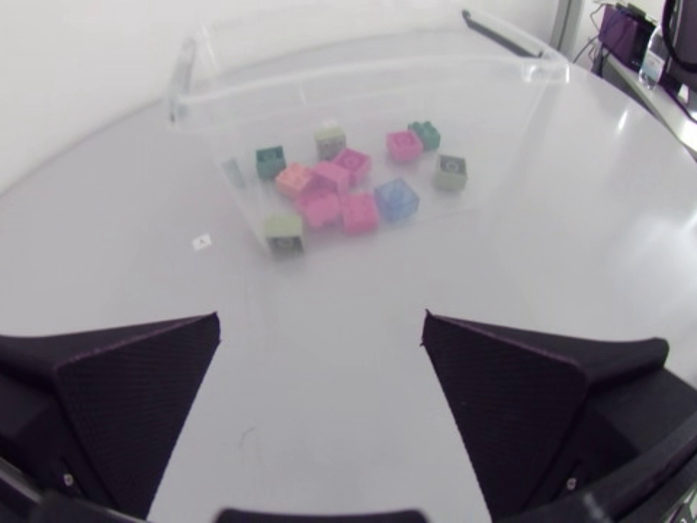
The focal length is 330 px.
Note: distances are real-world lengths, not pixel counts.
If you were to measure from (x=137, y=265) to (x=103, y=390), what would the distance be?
29.4 centimetres

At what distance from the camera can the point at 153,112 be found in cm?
45.2

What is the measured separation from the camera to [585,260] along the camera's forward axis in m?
0.285

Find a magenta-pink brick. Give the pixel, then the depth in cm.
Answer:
[402,146], 20.2 cm

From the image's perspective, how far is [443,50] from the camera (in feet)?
0.918

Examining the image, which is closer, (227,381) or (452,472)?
(452,472)

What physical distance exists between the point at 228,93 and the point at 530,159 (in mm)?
386

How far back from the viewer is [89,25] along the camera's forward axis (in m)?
0.290

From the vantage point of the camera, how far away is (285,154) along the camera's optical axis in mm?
184

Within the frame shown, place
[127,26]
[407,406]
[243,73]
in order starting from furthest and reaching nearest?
[243,73]
[127,26]
[407,406]

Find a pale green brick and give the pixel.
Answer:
(286,234)

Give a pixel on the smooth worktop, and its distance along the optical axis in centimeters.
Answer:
(523, 247), 29.6 centimeters

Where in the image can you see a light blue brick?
(395,201)

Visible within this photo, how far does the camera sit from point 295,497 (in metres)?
0.183

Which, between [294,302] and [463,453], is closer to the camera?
[463,453]

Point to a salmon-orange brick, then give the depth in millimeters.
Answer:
(294, 180), 209 millimeters

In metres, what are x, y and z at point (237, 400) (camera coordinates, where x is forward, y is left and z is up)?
(0.221, 0.081, -0.105)

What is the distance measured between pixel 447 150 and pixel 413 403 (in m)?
0.183

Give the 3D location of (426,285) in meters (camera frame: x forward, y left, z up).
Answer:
(0.275, -0.066, -0.021)

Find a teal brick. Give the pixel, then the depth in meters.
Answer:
[272,163], 0.189 meters

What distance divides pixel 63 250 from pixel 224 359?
0.272m

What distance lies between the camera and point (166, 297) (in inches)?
10.50

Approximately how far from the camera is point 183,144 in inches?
15.45
